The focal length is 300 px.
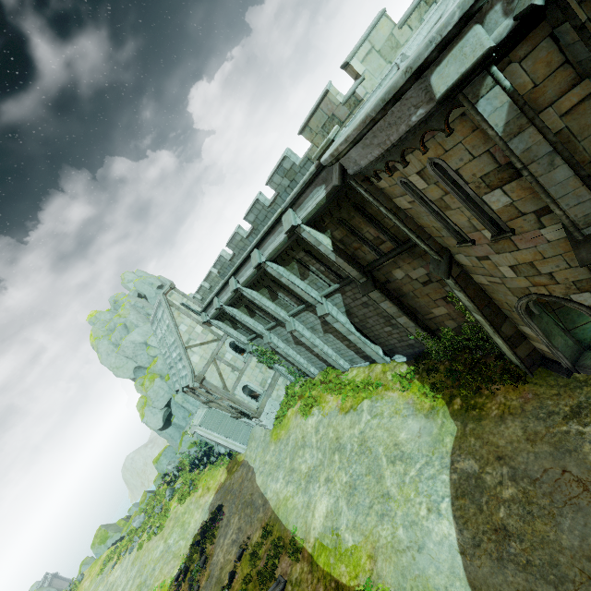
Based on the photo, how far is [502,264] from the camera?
25.3ft

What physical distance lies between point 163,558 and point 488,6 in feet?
120

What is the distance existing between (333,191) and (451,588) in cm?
1298

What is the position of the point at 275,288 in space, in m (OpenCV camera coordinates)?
(-1.18, -0.41, 17.53)

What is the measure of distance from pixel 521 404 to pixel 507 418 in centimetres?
70

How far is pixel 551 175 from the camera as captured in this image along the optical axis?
5.25m

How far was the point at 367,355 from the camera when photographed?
18.3m

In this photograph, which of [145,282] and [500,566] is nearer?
[500,566]

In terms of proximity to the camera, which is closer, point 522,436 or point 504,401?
point 522,436

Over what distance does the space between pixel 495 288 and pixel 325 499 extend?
492 inches

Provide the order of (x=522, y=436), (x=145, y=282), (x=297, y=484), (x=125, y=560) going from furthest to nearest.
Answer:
(x=145, y=282) → (x=125, y=560) → (x=297, y=484) → (x=522, y=436)

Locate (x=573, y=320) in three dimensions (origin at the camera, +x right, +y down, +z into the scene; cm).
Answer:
(997, 91, 1058)

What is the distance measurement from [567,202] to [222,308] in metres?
19.3

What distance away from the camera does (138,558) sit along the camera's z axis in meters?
28.4

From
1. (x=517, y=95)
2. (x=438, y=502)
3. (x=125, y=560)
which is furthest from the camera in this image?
(x=125, y=560)

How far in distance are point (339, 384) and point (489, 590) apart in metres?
11.7

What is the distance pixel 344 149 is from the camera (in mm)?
6961

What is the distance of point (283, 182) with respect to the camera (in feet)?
52.1

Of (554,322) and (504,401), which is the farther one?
(504,401)

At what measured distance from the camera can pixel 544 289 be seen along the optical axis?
24.7ft

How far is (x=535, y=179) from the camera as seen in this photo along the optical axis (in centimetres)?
537

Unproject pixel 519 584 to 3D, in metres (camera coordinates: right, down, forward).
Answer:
(5.84, 7.55, 7.70)

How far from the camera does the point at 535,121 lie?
4.75 metres
